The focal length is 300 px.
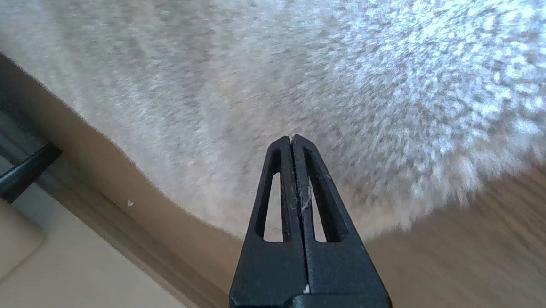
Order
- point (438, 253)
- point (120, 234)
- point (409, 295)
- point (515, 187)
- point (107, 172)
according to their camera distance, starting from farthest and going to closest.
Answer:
1. point (120, 234)
2. point (107, 172)
3. point (409, 295)
4. point (438, 253)
5. point (515, 187)

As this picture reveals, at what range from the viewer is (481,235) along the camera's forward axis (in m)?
0.158

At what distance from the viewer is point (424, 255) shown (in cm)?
19.7

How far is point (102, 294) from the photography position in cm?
62.5

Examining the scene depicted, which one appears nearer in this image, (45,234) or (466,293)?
(466,293)

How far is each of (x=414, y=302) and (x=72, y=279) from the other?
0.672 metres

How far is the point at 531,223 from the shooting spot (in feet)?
0.448

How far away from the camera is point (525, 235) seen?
14.3 cm

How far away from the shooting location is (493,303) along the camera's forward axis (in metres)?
0.192

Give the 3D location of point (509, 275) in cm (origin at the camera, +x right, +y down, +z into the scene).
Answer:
(13.0, 6.7, 16.7)

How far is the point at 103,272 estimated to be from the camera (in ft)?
2.112

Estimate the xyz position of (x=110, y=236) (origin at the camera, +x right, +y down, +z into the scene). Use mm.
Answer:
(-371, 188, 678)

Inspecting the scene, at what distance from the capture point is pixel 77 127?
451 millimetres

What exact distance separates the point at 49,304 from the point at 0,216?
22.7cm

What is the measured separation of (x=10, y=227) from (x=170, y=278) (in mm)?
315

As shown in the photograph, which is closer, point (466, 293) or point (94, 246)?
point (466, 293)

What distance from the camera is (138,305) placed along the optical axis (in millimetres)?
633

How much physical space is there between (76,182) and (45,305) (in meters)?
0.261

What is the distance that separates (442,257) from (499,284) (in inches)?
1.23

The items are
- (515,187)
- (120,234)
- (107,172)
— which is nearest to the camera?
(515,187)

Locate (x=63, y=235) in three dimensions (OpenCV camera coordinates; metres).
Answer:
(-0.465, 0.180, 0.654)

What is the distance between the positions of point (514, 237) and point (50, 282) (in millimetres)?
773

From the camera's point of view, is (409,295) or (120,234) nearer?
(409,295)
